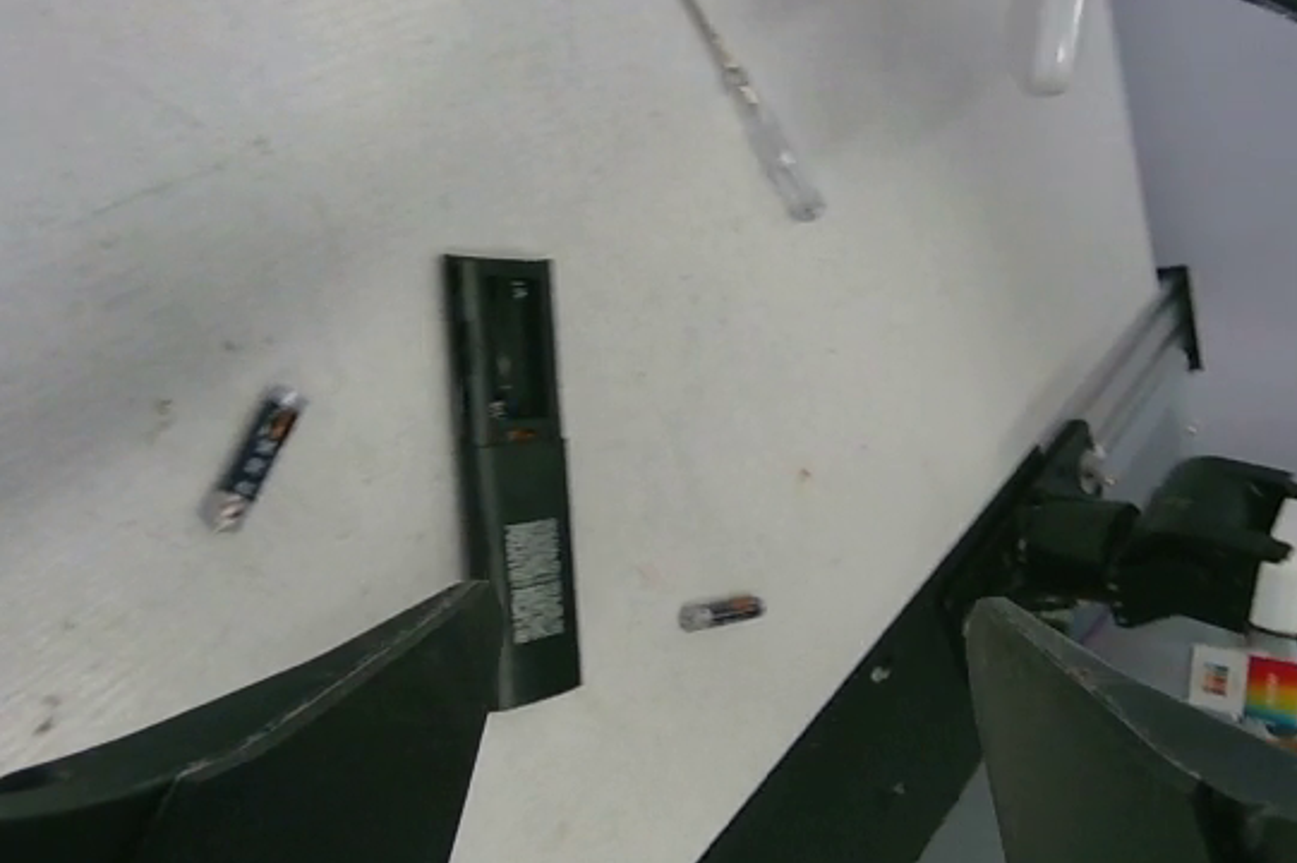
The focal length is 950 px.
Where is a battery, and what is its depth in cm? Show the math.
Location: (248, 471)
Edge pixels: (214, 529), (292, 389)
Span in pixels = √((292 - 214)² + (529 - 389)²) = 160 px
Real span ≈ 4.4 cm
Depth = focal length × real span / span in pixels = 950 × 4.4 / 160 = 26.1 cm
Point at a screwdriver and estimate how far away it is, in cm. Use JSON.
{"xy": [770, 145], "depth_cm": 40.7}
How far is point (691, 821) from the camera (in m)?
0.403
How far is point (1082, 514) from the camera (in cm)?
55.1
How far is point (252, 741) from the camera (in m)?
0.086
